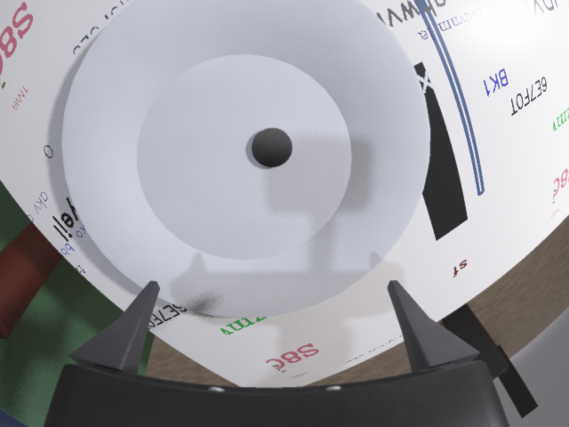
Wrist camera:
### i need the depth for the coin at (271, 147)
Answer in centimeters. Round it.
The estimated depth of the coin at (271, 147) from the camera is 15 centimeters.

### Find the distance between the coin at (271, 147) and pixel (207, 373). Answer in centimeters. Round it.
The distance of the coin at (271, 147) from pixel (207, 373) is about 190 centimeters.

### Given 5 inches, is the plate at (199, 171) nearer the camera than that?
nope

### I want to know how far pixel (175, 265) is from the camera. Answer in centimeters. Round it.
The z-distance from the camera to pixel (175, 265) is 17 centimeters.

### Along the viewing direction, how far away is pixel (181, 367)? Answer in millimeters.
Pixel (181, 367) has a depth from the camera of 1535 millimeters.

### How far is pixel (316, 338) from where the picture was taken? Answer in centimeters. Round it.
Relative to the camera, pixel (316, 338) sits at a depth of 24 centimeters.

